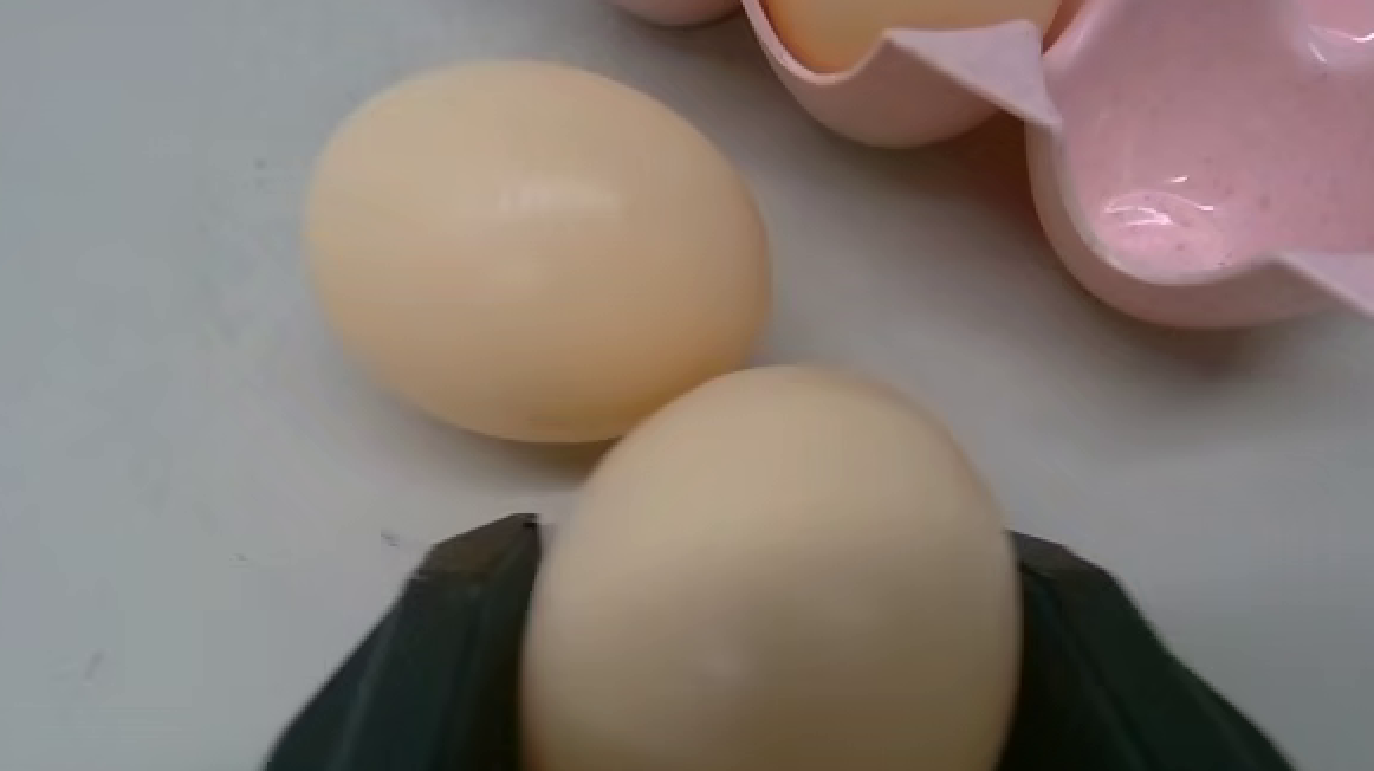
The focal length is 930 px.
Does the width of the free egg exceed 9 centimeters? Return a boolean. false
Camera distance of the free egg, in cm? Somewhere near 8.4 centimeters.
